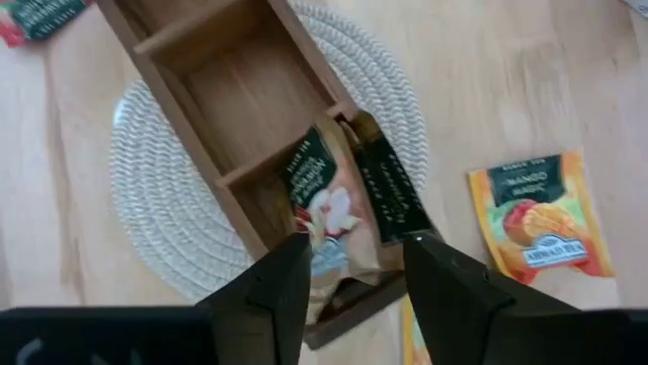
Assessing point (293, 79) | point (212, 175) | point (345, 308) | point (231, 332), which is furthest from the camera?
point (293, 79)

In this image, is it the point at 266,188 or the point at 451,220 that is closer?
the point at 266,188

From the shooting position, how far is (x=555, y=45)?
0.209 metres

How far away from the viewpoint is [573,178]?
0.196 metres

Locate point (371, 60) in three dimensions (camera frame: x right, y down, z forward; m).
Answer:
(0.028, -0.079, 0.211)

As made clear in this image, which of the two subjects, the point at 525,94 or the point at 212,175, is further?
the point at 525,94

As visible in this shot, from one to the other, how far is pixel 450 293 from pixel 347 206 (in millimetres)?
62

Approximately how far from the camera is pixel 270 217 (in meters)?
0.174

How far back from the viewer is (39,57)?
0.216 metres

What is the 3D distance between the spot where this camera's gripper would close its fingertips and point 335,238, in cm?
2.4

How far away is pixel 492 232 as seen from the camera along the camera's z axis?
20.2cm

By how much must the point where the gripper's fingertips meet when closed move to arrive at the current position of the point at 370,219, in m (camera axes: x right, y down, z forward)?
(0.006, -0.005, 0.018)

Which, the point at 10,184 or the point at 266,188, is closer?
the point at 266,188

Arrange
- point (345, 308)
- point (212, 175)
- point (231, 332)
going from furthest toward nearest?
point (212, 175) → point (345, 308) → point (231, 332)

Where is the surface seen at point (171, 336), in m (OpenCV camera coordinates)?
(-0.017, 0.016, 0.035)

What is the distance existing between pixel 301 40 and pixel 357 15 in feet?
0.256

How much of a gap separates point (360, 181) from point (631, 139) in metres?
0.195

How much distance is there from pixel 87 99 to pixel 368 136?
0.197 metres

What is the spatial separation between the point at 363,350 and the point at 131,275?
0.155 m

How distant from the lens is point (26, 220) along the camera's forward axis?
211 mm

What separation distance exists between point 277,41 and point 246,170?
8.9cm

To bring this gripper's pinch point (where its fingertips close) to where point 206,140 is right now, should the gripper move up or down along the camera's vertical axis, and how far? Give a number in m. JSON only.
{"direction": "up", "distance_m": 0.041}

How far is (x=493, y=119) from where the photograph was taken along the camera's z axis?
0.208 metres

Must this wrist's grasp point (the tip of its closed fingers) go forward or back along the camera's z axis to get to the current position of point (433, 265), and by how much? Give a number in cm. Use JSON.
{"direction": "back", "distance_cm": 2.8}

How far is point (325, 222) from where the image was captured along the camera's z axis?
0.443 ft

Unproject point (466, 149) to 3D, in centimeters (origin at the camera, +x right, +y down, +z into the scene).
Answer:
(8.8, -2.1, 20.8)

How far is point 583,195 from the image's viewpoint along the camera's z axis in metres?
0.195
